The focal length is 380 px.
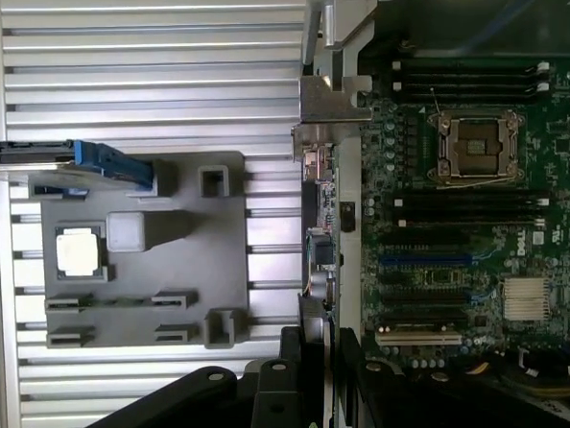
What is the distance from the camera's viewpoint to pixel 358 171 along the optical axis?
23.9 cm

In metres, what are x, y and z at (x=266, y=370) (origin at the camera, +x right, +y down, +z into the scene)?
(-0.006, 0.046, 0.110)

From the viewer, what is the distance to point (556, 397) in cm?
31.1

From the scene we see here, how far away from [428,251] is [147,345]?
0.316 metres

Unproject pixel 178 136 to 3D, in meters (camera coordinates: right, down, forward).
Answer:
(-0.115, -0.083, 0.412)

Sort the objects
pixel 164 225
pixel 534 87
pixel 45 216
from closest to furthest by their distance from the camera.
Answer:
pixel 164 225
pixel 534 87
pixel 45 216

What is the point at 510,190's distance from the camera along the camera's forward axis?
386 millimetres

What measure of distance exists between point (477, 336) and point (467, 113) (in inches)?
9.12

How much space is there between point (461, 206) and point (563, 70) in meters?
0.176

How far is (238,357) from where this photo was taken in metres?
0.416

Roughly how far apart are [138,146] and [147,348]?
0.221m

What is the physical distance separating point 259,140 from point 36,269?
0.920 feet

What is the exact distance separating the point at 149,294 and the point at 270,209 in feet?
0.521

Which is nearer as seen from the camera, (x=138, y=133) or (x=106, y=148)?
(x=106, y=148)

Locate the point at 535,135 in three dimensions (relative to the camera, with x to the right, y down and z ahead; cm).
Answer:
(26.0, -8.1, 38.6)

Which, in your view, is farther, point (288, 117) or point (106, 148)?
point (288, 117)

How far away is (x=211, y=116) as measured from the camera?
0.411 m

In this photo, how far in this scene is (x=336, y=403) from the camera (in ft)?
0.484

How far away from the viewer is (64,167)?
262 mm

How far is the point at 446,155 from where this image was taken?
0.383m

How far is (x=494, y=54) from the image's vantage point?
380 mm

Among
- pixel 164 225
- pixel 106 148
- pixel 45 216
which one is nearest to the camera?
pixel 106 148
